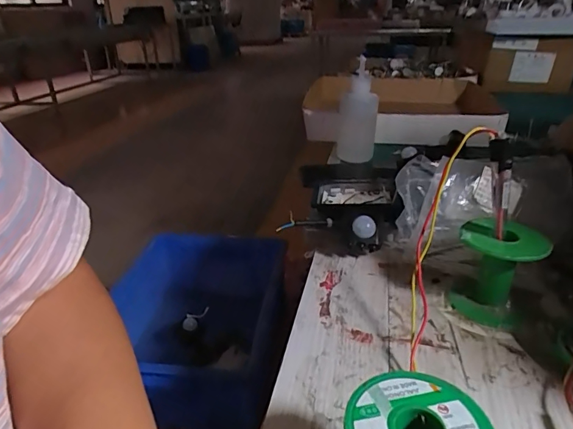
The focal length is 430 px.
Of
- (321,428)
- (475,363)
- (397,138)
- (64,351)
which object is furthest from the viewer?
(397,138)

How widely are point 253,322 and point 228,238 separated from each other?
0.534 feet

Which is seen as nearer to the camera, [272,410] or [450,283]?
[272,410]

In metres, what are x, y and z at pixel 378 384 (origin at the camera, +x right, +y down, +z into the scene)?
(0.048, 0.088, 0.224)

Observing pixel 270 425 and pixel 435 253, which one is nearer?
pixel 270 425

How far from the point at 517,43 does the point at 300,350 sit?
1.086 metres

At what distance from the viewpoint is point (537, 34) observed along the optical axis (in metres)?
1.065

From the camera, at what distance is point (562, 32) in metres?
1.055

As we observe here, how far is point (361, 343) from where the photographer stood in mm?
351

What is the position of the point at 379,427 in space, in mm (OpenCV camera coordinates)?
(43, 99, 202)

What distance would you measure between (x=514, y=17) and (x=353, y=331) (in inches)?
37.87

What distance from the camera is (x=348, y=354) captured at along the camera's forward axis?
1.116 ft

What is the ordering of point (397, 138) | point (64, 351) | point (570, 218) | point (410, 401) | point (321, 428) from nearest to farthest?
point (410, 401) → point (64, 351) → point (321, 428) → point (570, 218) → point (397, 138)

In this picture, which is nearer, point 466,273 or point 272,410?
point 272,410

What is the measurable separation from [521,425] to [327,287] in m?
0.192

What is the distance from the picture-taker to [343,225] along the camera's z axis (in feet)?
1.621

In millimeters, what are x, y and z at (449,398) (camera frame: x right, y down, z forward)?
(81, 92, 216)

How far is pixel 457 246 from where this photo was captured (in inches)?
17.04

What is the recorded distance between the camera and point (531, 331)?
1.173ft

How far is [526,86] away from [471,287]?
0.928 metres

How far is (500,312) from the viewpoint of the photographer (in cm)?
37.3

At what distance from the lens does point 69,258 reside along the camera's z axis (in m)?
0.272

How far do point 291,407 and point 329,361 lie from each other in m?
0.051
